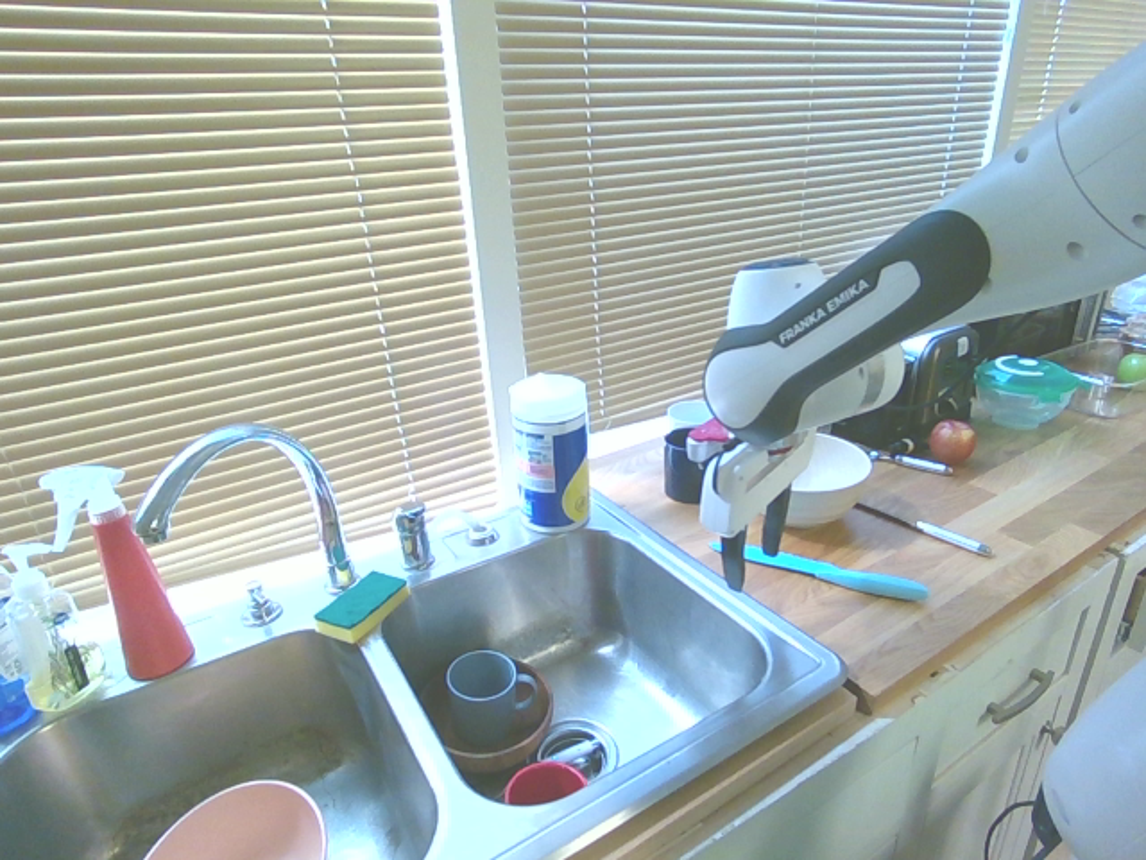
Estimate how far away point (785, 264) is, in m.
0.65
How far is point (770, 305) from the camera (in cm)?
65.2
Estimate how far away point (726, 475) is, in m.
0.68
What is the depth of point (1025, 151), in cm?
41.3
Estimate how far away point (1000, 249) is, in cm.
41.7
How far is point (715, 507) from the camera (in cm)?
69.5
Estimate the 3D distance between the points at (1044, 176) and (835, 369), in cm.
16.4
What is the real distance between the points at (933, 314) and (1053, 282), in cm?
6.4
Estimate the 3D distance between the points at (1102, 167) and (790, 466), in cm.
44.9
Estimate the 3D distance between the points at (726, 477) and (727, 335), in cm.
15.6
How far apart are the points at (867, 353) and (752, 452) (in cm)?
23.7
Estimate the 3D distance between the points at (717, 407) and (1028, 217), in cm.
25.3
